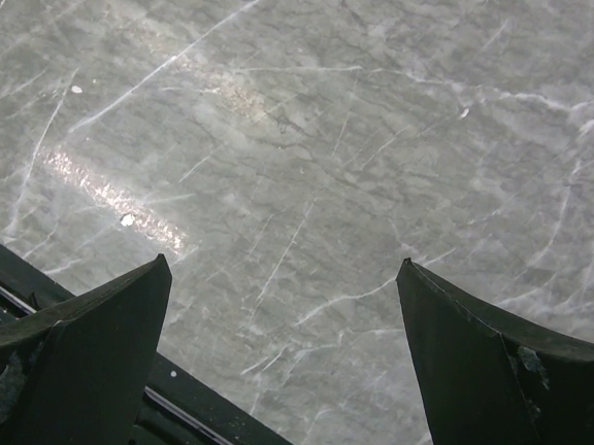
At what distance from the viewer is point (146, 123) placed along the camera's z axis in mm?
305

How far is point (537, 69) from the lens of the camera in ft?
0.96

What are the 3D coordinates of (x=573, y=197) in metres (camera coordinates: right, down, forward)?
(0.203, -0.019, 0.295)

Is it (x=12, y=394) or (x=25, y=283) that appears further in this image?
(x=25, y=283)

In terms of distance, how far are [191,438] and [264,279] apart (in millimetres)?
139

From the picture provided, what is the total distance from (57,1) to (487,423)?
0.38 meters

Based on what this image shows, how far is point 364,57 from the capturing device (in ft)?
0.97

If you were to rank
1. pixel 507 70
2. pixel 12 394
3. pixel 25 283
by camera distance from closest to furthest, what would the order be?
pixel 12 394 < pixel 507 70 < pixel 25 283

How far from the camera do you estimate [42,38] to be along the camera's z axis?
12.02 inches

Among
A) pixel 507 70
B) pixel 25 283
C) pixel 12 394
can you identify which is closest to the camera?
pixel 12 394

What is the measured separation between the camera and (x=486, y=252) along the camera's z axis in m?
0.30

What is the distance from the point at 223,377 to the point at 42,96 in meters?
0.26

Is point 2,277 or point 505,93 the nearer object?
point 505,93

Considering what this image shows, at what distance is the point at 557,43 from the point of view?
11.46 inches

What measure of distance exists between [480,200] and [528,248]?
5.1 cm

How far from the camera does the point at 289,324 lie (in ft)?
1.01

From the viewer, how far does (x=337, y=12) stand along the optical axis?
0.971 feet

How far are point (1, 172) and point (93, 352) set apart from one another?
290mm

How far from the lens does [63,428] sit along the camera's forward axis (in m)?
0.08

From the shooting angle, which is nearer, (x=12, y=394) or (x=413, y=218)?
(x=12, y=394)

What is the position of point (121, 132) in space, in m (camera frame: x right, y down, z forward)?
(-0.133, -0.068, 0.306)

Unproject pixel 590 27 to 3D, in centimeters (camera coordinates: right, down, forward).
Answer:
(21.2, -14.1, 29.0)

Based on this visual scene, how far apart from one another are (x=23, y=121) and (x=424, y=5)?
0.32m
